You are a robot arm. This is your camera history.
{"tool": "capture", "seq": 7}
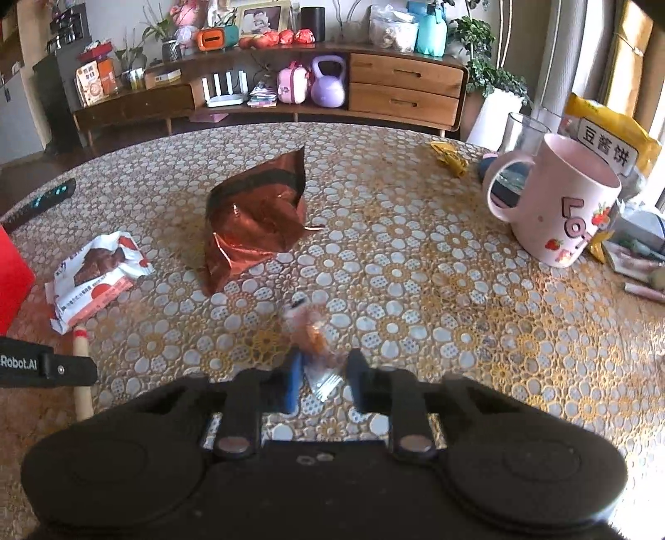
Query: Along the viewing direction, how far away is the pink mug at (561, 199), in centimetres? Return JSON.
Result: {"result_cm": 17.8}
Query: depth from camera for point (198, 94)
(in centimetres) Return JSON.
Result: {"result_cm": 136.7}
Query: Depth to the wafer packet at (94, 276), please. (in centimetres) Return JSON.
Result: {"result_cm": 17.5}
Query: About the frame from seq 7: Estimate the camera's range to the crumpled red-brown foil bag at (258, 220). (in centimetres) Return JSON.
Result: {"result_cm": 18.3}
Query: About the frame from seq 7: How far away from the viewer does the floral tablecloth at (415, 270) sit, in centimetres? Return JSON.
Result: {"result_cm": 21.7}
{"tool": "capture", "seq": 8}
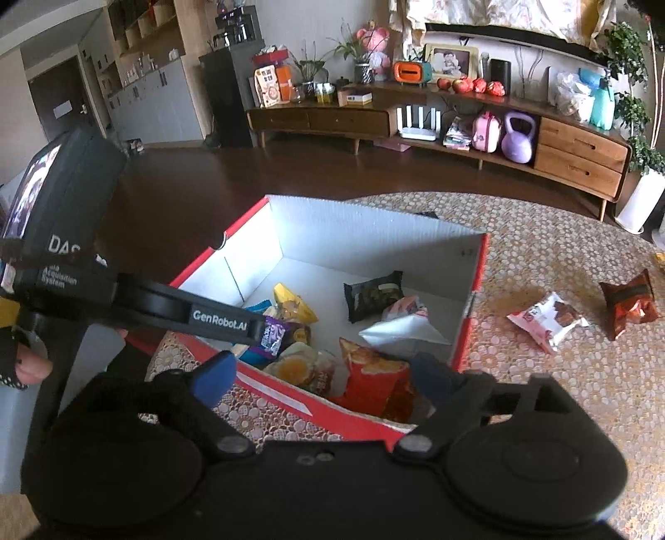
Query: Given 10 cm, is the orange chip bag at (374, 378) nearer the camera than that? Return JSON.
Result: {"result": false}
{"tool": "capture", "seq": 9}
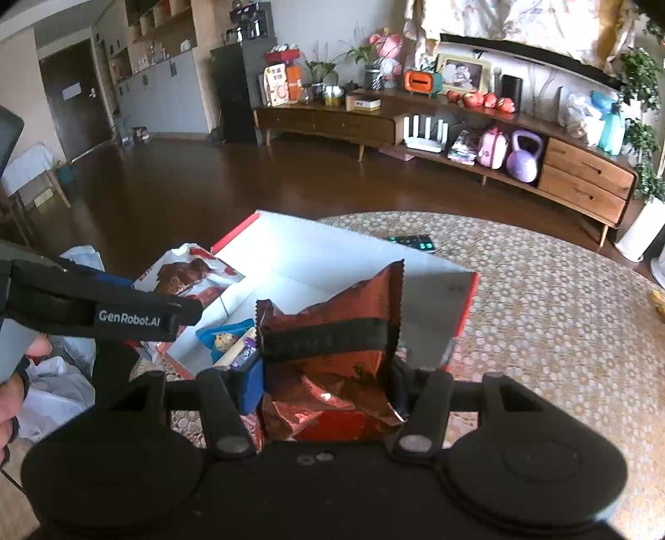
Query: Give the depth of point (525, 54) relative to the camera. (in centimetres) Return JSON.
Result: {"result_cm": 101.7}
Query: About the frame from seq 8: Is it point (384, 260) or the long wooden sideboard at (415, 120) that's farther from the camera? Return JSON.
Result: {"result": "long wooden sideboard at (415, 120)"}
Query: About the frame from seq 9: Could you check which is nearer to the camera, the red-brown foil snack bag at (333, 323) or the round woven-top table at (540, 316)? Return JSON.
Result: {"result": "red-brown foil snack bag"}
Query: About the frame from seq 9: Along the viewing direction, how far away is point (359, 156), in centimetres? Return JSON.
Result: {"result_cm": 196.0}
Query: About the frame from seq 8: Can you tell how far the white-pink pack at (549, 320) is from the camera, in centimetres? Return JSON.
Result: {"result_cm": 28.3}
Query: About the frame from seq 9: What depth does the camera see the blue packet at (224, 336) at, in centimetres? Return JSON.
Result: {"result_cm": 32.8}
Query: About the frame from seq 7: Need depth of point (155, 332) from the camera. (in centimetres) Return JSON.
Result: {"result_cm": 18.2}
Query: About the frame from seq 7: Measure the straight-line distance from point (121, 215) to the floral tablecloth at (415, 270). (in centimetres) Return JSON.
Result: {"result_cm": 29.2}
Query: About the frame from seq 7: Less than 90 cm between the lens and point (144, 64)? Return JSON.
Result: {"result": false}
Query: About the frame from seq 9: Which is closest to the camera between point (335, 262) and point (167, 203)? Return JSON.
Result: {"result": "point (335, 262)"}
